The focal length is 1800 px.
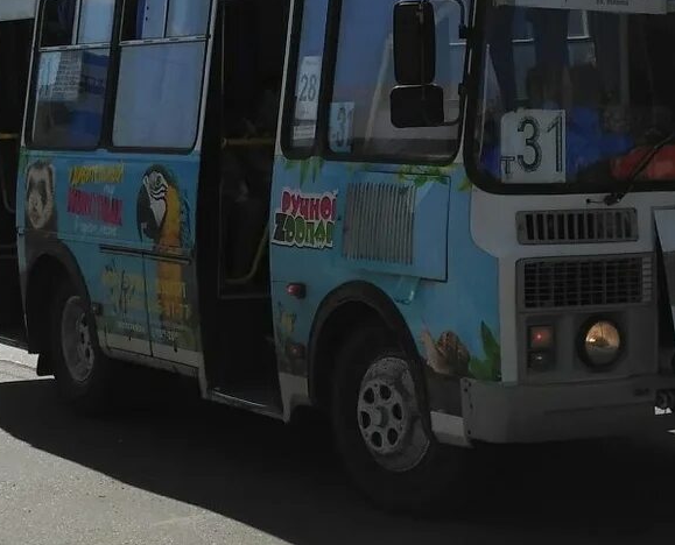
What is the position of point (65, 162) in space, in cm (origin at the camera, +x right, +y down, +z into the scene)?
(-152, -63, 1032)

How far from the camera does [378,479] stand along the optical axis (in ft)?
25.1

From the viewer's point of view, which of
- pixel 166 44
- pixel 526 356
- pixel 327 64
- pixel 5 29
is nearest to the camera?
pixel 526 356

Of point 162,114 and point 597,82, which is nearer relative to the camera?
point 597,82

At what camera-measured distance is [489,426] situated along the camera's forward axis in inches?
266

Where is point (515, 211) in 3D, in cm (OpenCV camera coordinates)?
(67, -23, 674)

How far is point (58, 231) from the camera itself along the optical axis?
10.4m

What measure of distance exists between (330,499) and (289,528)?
500mm

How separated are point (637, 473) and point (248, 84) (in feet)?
8.89

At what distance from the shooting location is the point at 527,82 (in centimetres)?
685

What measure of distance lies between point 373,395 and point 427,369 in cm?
58

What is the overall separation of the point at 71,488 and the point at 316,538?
1738 mm

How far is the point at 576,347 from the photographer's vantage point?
22.2 ft

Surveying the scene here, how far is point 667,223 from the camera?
6.89 metres

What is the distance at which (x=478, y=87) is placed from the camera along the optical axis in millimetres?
6851

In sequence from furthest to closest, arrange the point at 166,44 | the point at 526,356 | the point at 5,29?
1. the point at 5,29
2. the point at 166,44
3. the point at 526,356

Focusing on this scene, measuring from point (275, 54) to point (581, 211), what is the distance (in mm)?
2620

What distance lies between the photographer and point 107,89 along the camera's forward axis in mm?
9897

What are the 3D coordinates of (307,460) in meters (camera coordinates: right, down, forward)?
(-0.14, 0.91, 8.93)

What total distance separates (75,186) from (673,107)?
4.21 meters

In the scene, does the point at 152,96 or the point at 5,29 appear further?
the point at 5,29

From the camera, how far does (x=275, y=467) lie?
8858mm

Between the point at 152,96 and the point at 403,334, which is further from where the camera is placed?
the point at 152,96
